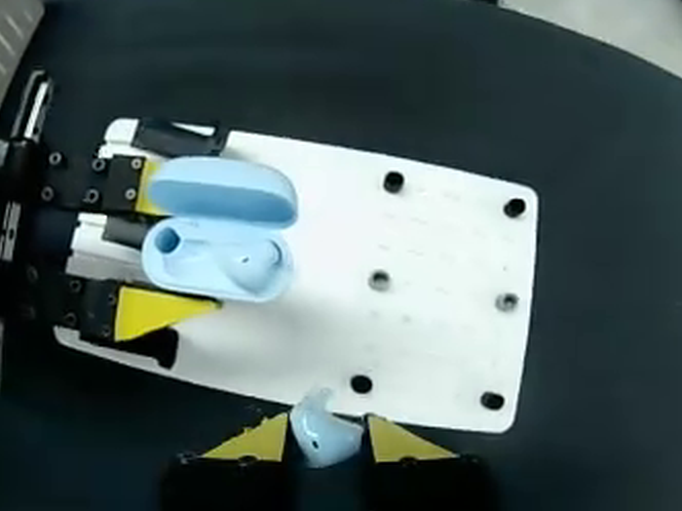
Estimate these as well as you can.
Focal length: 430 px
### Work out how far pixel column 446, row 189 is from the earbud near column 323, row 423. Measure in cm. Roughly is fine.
Roughly 20 centimeters

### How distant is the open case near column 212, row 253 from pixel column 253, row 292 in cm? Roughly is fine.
Roughly 2 centimeters

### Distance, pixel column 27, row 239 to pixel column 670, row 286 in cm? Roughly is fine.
Roughly 49 centimeters

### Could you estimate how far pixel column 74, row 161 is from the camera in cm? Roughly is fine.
Roughly 14 centimeters

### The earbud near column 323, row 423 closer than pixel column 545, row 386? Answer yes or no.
Yes

